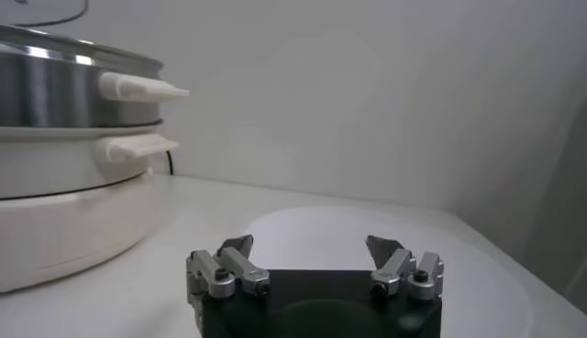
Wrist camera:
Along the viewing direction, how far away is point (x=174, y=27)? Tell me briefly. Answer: About 62.4 cm from the camera.
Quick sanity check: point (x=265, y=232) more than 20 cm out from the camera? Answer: Yes
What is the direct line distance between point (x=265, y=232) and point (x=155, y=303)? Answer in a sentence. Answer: The distance is about 16.6 cm.
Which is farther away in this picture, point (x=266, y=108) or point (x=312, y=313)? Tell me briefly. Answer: Farther: point (x=266, y=108)
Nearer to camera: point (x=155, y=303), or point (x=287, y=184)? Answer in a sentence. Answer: Point (x=155, y=303) is nearer.
